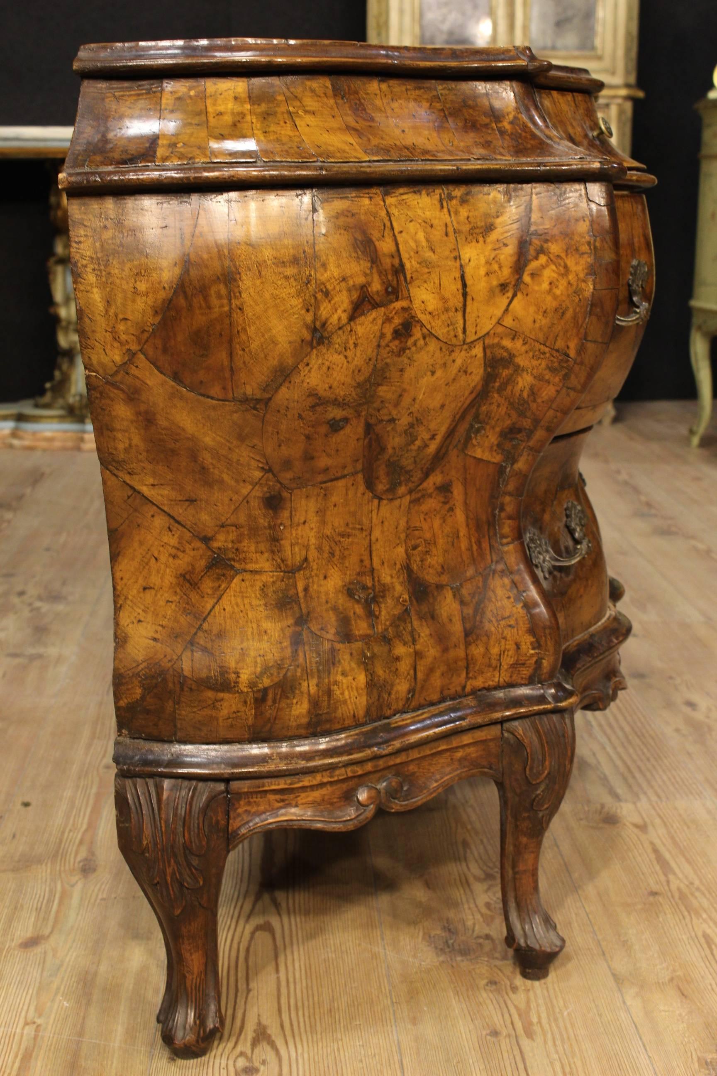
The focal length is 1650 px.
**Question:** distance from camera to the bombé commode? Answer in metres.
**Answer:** 1.35

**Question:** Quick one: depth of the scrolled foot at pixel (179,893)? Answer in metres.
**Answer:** 1.39

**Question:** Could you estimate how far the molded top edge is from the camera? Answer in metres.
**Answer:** 1.30

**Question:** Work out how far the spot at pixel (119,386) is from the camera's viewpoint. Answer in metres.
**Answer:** 1.29

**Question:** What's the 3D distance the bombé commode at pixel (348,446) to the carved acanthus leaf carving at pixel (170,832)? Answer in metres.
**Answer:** 0.35

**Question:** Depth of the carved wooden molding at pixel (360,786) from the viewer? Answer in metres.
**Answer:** 1.42

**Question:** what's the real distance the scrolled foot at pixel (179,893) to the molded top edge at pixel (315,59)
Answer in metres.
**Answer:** 0.69

